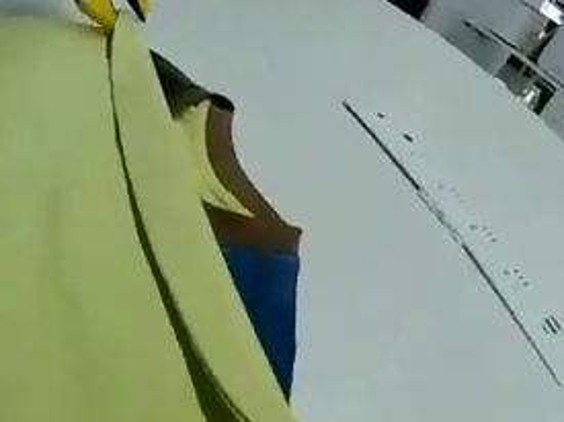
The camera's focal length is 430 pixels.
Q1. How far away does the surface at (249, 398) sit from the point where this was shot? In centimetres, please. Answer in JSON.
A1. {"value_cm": 12.8}

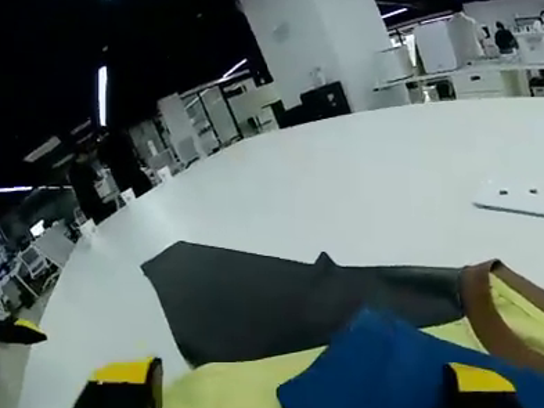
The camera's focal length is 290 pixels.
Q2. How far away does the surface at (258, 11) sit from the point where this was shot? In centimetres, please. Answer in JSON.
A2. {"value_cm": 262.4}

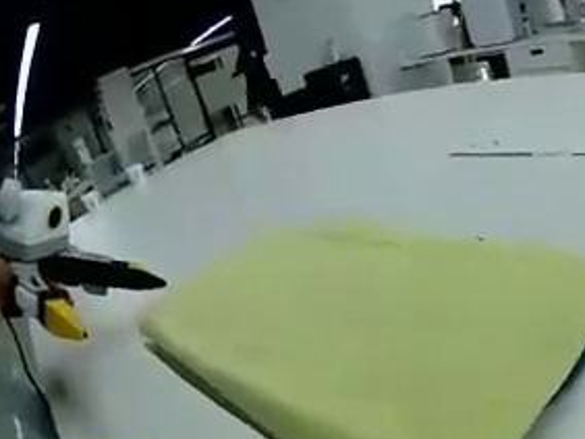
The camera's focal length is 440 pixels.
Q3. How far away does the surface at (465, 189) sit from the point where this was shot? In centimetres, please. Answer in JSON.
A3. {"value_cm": 44.6}

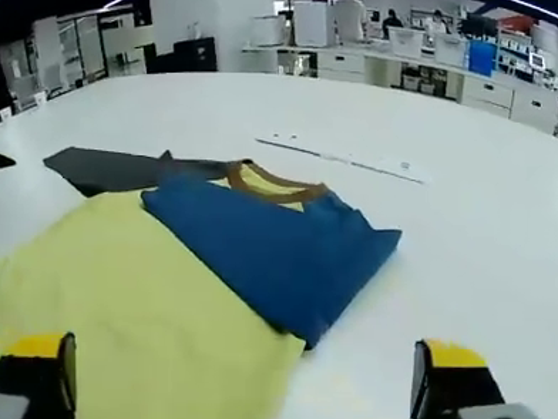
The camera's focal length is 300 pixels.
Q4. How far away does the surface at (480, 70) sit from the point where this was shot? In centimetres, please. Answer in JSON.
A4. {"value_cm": 164.3}

